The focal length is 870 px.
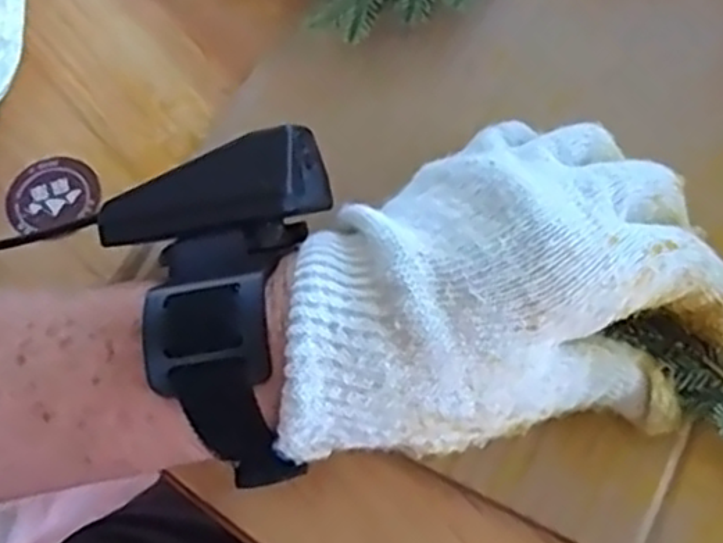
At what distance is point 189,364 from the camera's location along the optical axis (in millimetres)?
243

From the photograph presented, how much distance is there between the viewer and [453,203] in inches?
9.79

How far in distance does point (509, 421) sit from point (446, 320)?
0.129ft

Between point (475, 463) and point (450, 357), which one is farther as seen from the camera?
point (475, 463)

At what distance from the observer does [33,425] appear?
0.252 m

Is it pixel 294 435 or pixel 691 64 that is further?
pixel 691 64

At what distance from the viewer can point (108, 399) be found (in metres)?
0.249

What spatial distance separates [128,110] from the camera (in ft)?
1.137

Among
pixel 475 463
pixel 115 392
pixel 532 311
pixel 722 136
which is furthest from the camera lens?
pixel 722 136

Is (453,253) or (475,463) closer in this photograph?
(453,253)

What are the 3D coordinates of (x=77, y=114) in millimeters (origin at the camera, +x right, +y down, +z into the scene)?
(-110, -61, 345)

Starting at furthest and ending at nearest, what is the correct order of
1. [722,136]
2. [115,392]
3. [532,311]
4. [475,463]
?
[722,136] > [475,463] > [115,392] > [532,311]

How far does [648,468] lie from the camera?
27.4cm

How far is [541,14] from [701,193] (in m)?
0.095

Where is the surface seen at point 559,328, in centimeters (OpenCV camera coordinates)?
(5.4, 1.5, 23.0)

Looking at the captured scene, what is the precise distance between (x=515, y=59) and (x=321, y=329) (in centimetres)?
15.7

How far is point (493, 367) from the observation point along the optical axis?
0.755ft

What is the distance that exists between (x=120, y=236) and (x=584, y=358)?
5.95 inches

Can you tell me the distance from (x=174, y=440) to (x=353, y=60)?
16.0cm

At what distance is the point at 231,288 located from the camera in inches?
9.69

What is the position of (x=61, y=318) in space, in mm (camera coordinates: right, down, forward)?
(-88, 14, 261)

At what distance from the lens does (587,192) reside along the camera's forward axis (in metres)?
0.245
